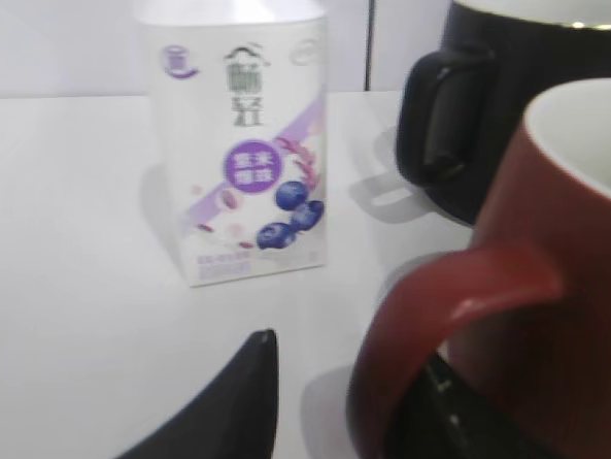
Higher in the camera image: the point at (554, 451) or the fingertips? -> the fingertips
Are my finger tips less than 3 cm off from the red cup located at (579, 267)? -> no
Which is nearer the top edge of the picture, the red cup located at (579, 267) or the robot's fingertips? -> the red cup located at (579, 267)
